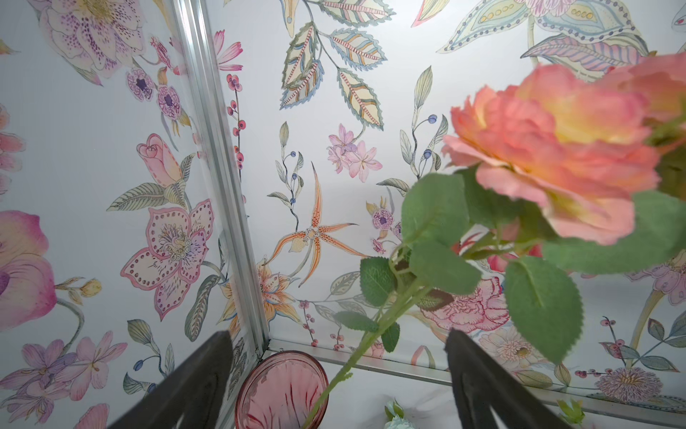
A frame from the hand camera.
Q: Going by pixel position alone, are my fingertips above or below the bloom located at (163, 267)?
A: Below
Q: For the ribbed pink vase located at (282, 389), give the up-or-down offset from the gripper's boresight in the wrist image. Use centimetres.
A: Down 21.5 centimeters
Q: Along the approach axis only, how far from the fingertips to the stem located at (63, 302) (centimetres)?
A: 11.7 centimeters
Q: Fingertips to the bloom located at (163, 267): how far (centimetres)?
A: 36.3 centimeters
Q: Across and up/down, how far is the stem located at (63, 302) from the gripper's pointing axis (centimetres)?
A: Left 28.3 centimeters and down 10.3 centimeters
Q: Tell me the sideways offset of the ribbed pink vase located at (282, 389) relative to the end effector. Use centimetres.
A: Left 6.7 centimeters
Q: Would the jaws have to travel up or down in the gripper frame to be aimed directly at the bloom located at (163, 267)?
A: Down
